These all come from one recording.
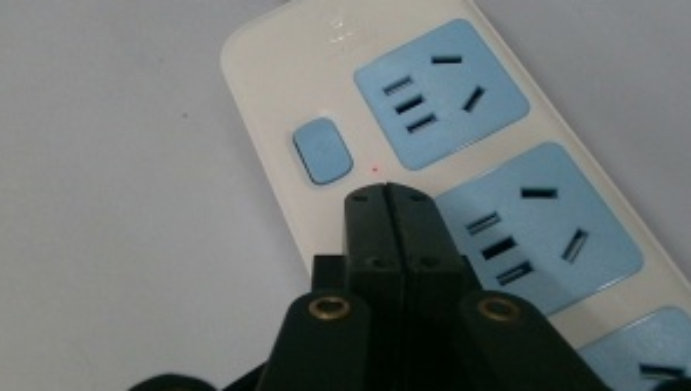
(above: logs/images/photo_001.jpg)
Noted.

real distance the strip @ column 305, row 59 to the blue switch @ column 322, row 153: 2.9 cm
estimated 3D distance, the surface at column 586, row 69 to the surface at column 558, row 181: 5.9 cm
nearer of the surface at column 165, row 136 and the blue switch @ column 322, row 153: The blue switch @ column 322, row 153
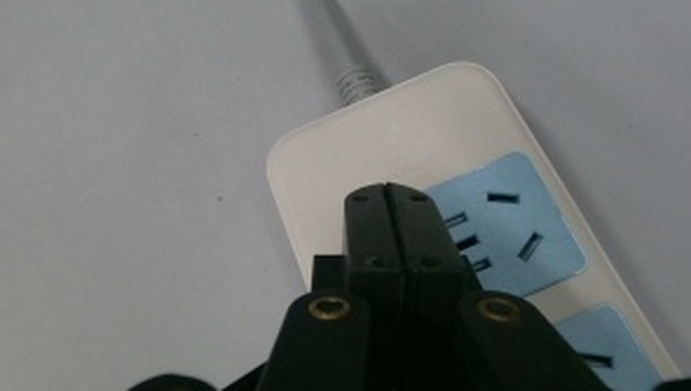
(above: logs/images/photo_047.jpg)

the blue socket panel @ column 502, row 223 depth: 12.8 cm
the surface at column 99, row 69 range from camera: 19.7 cm
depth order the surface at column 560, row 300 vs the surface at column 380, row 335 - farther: The surface at column 560, row 300
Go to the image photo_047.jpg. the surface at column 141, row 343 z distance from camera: 15.8 cm
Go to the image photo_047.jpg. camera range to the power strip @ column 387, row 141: 14.0 cm
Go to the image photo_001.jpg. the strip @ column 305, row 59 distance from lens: 13.9 cm
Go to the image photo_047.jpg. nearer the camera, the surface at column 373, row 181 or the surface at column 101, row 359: The surface at column 373, row 181
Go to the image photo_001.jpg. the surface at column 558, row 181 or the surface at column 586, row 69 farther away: The surface at column 586, row 69
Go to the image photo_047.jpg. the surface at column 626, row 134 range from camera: 16.0 cm
